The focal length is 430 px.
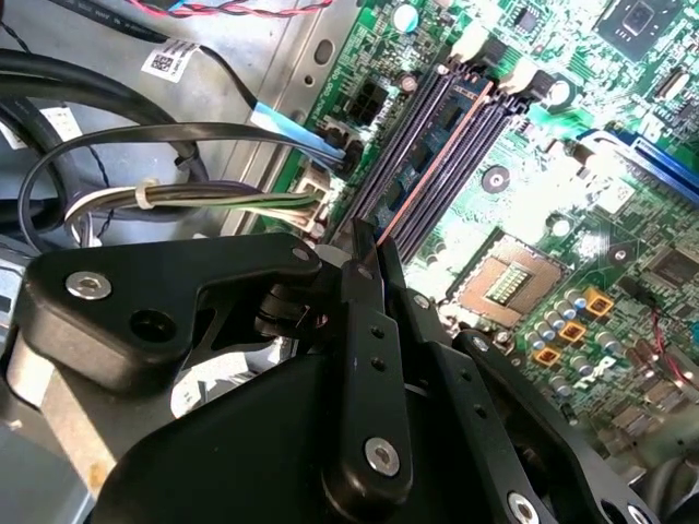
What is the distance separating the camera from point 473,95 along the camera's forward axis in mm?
157

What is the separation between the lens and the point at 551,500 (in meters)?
0.085

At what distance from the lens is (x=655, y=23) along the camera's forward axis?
153 mm

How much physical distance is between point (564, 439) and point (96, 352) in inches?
3.53

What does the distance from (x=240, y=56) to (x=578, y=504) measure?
17.2 cm

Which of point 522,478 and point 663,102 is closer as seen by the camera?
point 522,478

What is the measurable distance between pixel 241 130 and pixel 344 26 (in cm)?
6.0

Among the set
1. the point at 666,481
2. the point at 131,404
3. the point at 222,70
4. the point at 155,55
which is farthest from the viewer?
the point at 666,481

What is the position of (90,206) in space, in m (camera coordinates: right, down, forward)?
(-0.076, -0.016, 0.127)

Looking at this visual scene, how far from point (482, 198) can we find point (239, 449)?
153 mm

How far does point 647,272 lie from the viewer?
206 mm

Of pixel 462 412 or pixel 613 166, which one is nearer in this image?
pixel 462 412

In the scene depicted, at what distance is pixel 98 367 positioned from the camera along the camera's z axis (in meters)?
0.064

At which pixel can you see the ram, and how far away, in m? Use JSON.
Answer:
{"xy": [437, 166], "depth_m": 0.170}

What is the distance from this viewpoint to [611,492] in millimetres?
80

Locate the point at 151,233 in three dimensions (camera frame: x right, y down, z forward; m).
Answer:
(-0.092, -0.013, 0.201)

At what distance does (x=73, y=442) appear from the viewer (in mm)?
63

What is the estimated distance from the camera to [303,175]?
0.164 metres
